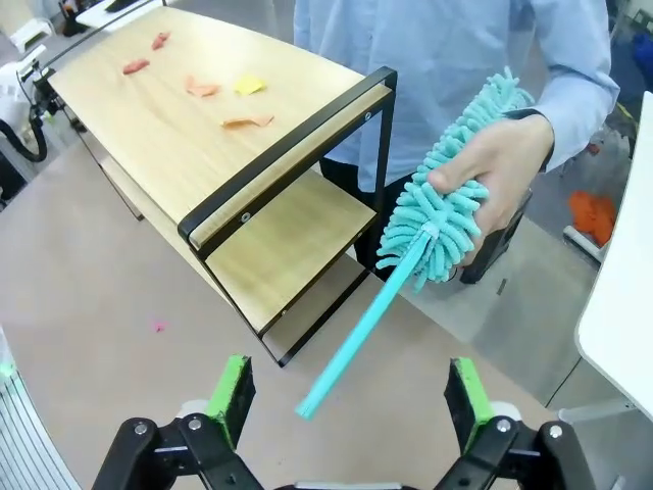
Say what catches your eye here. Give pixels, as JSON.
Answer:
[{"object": "duster", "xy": [439, 219]}]

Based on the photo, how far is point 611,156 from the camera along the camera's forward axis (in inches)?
60.80

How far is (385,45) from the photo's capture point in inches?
17.63

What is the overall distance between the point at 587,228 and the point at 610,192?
0.30 metres

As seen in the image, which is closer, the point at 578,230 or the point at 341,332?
the point at 341,332

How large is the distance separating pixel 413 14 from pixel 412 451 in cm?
61.2

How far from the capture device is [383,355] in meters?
0.57

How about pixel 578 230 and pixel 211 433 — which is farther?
pixel 578 230

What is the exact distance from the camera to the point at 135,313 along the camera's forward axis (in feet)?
2.17

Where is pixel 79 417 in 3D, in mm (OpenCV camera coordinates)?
(-468, 319, 579)

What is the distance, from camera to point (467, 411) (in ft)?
0.34

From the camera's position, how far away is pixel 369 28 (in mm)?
447

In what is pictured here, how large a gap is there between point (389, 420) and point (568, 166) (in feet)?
5.73

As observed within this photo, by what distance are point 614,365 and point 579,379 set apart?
95.9 centimetres

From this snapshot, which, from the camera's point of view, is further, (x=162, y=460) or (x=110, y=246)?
(x=110, y=246)

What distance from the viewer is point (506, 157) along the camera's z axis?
266 mm

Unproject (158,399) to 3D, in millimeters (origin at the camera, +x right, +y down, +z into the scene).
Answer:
(-275, 251, 575)

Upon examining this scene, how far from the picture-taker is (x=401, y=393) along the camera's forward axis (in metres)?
0.54
